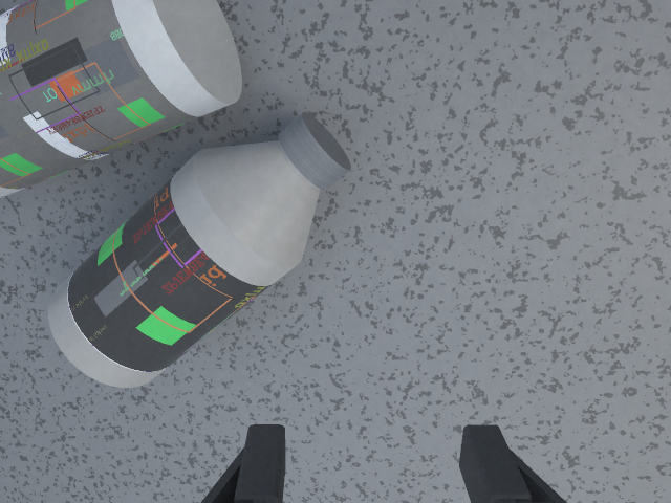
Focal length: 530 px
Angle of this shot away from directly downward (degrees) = 20
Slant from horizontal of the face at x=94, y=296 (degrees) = 24
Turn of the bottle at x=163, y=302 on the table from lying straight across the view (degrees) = 40
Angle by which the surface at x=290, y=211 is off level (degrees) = 50
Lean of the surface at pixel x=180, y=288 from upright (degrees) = 75
